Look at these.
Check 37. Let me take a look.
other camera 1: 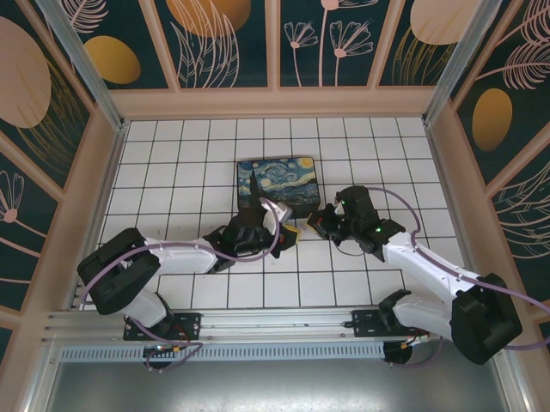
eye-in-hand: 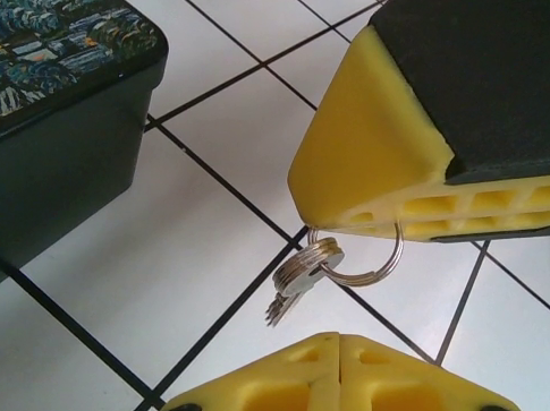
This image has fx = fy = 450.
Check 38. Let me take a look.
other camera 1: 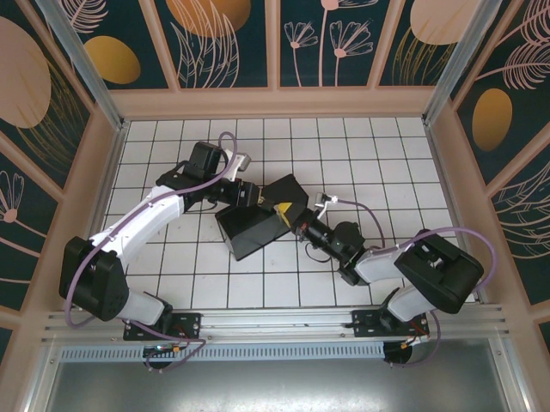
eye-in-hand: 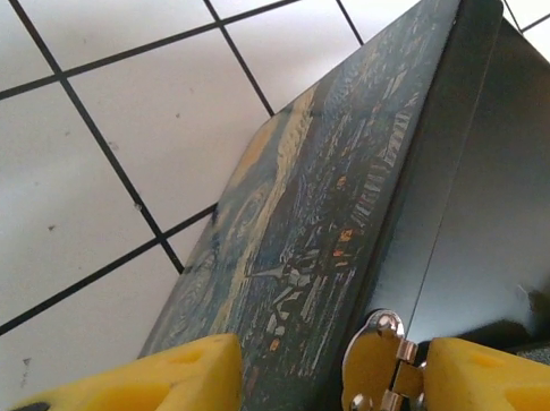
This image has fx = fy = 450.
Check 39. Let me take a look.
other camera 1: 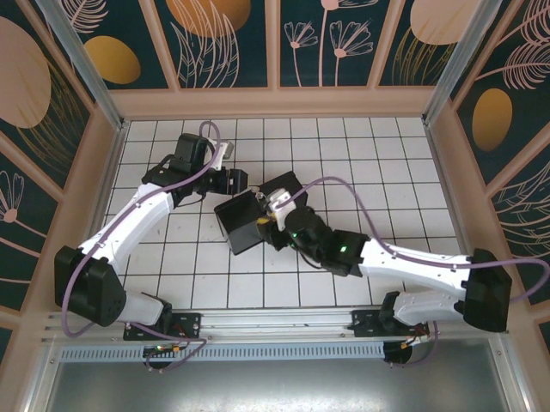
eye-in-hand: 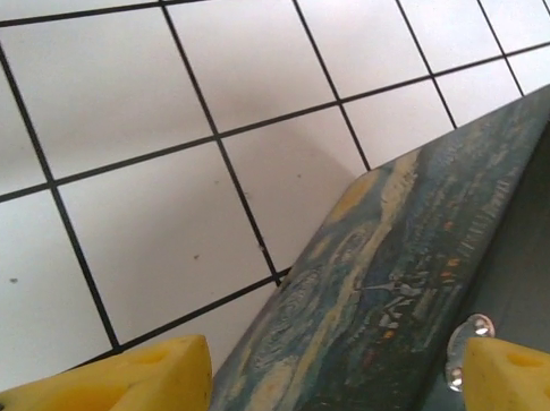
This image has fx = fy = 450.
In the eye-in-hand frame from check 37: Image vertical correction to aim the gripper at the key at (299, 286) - Up.
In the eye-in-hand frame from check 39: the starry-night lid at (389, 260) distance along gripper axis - 0.08 meters.
